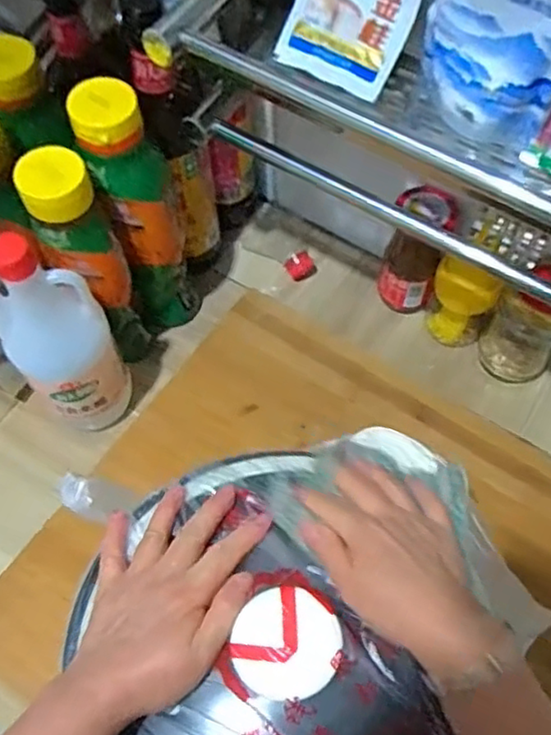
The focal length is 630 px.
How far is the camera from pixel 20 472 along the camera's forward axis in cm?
66.3

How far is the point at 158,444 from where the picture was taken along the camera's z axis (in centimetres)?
59.7

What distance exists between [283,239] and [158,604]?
19.37 inches

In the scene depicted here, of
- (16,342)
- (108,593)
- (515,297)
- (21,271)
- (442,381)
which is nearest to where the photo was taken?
(108,593)

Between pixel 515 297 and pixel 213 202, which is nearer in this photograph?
pixel 515 297

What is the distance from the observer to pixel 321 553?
1.219ft

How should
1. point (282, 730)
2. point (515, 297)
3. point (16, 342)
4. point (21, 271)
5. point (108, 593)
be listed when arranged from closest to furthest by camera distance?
1. point (282, 730)
2. point (108, 593)
3. point (21, 271)
4. point (16, 342)
5. point (515, 297)

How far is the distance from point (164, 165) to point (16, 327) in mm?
180

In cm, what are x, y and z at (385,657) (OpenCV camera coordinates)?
(6.3, 16.7, 34.1)

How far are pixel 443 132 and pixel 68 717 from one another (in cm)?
46.0

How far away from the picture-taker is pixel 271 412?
2.059ft

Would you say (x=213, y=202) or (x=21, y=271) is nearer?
(x=21, y=271)

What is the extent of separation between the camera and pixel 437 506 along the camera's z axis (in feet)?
1.350

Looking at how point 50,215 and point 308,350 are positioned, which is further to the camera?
point 308,350

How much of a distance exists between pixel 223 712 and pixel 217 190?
0.528 metres

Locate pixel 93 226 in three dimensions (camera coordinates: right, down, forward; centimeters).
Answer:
(-14.6, -10.9, 54.6)

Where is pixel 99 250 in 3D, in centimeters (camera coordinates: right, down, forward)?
(-14.5, -9.3, 56.0)

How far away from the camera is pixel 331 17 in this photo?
1.686 feet

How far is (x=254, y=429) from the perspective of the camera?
0.617 m

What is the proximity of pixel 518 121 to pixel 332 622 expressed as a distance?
0.360 m

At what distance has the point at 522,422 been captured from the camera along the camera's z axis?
0.642 metres

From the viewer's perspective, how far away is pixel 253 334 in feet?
2.230

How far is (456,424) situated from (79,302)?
1.192ft
